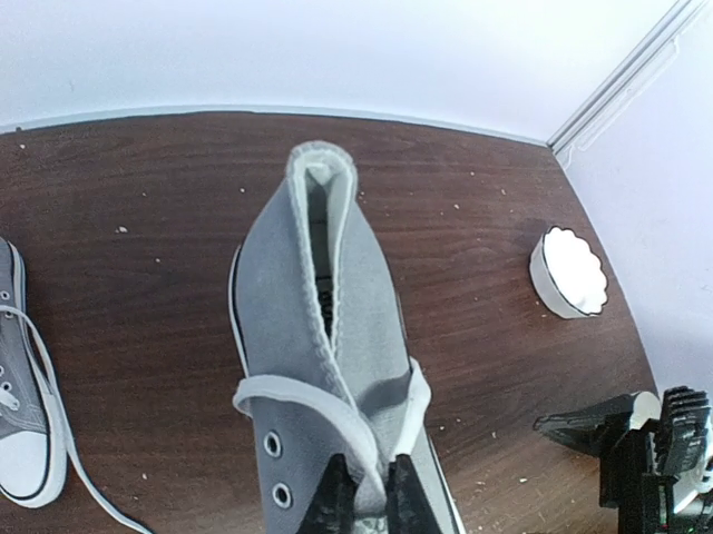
How far into the scene is pixel (623, 512), counting from the camera? -> 0.180 m.
What's the distance to pixel (371, 46) from the camera position? -> 0.434 m.
closer one? pixel (638, 211) / pixel (478, 348) -> Pixel (478, 348).
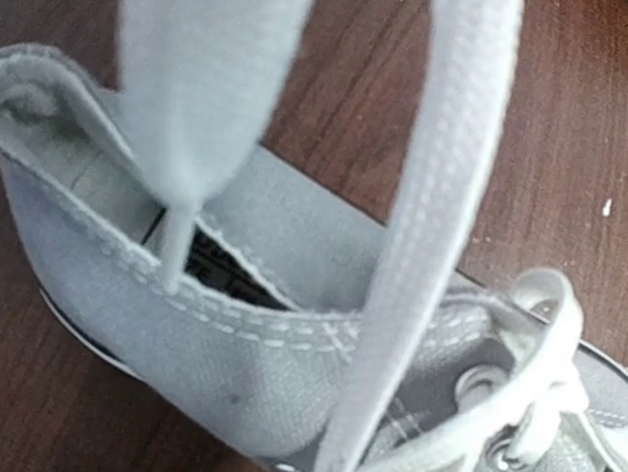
How far into the scene is pixel (509, 286), counting from the camera? -> 0.152 m.
What's the distance to pixel (611, 280) from the camera position? -> 0.164 m.
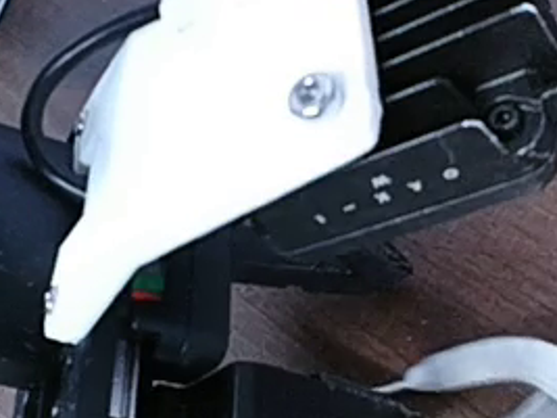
How far into the scene is pixel (295, 247), counting from the camera? -> 0.111 m.
What's the distance to pixel (416, 310) from the camera position? -> 0.211 m.
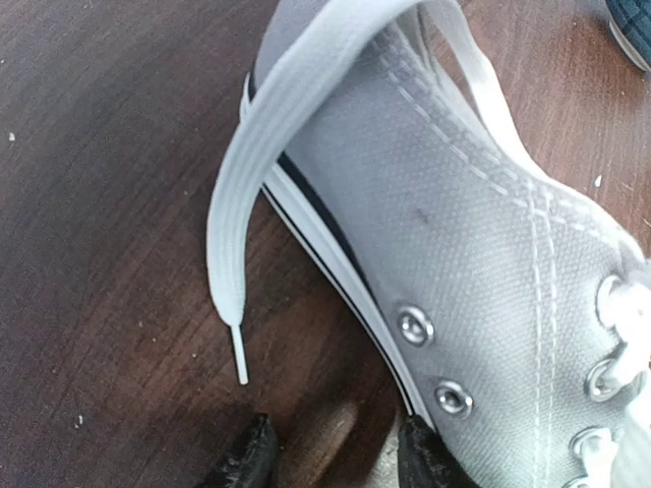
How far into the scene is pixel (232, 339), counting from the camera? -> 0.098 m.
What's the distance to pixel (572, 71) from the camera position? -> 0.151 m.
